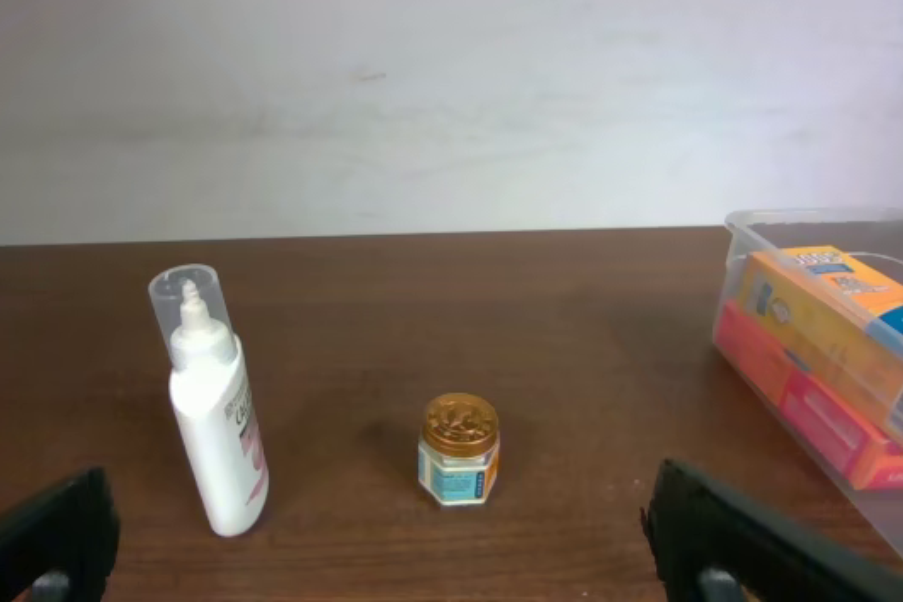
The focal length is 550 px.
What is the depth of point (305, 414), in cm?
37.1
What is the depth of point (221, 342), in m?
0.24
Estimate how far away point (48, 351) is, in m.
0.45
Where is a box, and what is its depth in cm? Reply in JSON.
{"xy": [847, 357], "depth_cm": 29.4}
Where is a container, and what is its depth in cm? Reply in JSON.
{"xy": [812, 220], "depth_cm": 37.9}
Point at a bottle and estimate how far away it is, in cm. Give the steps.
Position in the image: (220, 422)
Edge pixels: (171, 408), (250, 392)
Span in the image = √((250 − 171)² + (408 − 392)²) = 81 px
True span ≈ 3.4 cm
Depth = focal length × true span ÷ span in the image = 550 × 3.4 ÷ 81 = 23.1 cm
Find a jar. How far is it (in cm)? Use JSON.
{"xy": [458, 449], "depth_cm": 27.8}
